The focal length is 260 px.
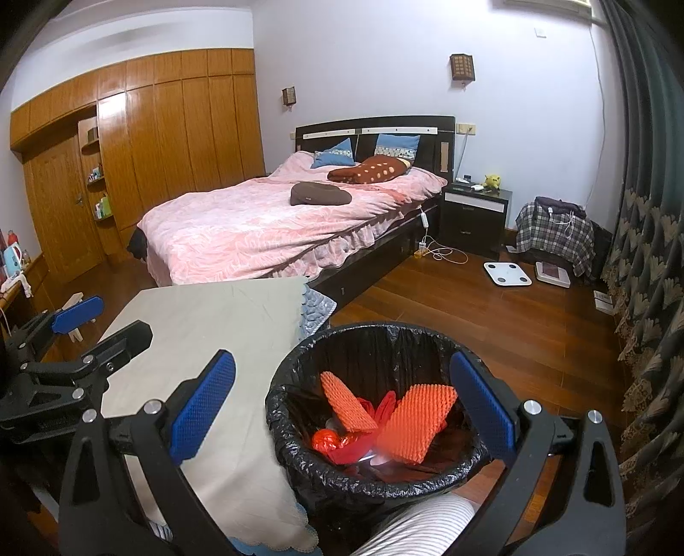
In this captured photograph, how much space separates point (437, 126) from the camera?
1.782m

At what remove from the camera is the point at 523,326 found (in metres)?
1.079

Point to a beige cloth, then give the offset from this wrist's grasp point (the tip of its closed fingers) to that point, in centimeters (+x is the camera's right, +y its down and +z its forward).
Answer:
(200, 328), offset (-31.5, 7.1, 38.1)

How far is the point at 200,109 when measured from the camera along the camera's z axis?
2.439m

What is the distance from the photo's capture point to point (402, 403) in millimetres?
406

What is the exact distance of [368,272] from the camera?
1419mm

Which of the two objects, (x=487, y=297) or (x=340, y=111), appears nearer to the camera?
(x=487, y=297)

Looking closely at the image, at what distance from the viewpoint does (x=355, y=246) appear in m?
1.306

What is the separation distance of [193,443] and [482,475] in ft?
2.595

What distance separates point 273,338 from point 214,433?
8.69 inches

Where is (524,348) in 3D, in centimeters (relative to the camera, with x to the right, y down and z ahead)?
(82.8, 31.5, 96.0)

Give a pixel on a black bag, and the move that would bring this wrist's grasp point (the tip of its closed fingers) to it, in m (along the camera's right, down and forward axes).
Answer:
(376, 332), offset (0.061, 0.061, 0.345)

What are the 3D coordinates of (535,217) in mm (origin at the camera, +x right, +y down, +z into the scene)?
(1303, -427, 1393)

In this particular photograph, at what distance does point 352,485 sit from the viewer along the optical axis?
20.4 cm

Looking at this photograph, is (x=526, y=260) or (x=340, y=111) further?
(x=340, y=111)

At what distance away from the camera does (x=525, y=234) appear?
1.490 meters

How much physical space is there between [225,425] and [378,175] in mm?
1703

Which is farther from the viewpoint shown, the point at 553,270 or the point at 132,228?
the point at 132,228

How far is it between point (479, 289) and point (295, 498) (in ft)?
4.729
